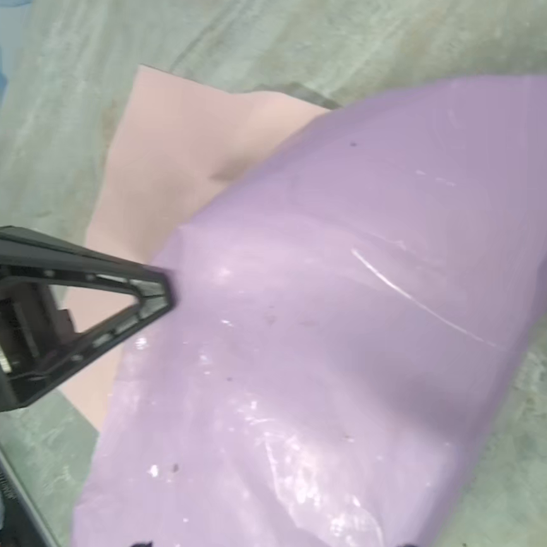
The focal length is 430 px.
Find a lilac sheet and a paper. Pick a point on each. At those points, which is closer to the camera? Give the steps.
Lilac sheet: pixel (369, 271), depth ≈ 14.4 cm
Paper: pixel (192, 134), depth ≈ 30.7 cm
Comparison: 14.4 < 30.7
Closer to the camera: lilac sheet
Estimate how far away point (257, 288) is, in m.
0.167
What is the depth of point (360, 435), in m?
0.145
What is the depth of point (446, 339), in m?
0.134
